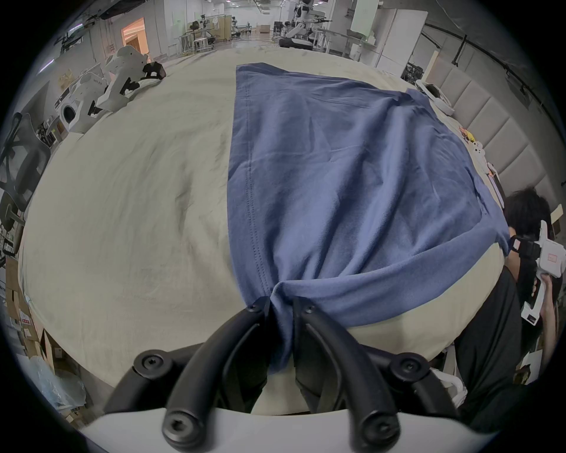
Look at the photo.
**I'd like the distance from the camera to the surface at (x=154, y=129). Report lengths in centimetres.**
16.7 centimetres

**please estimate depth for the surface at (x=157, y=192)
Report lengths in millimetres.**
130 millimetres

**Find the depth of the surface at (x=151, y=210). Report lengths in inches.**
5.0 inches

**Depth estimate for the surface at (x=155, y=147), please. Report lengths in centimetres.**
15.2 centimetres

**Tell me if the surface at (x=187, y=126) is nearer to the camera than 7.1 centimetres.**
no

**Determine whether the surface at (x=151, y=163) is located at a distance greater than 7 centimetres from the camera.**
yes

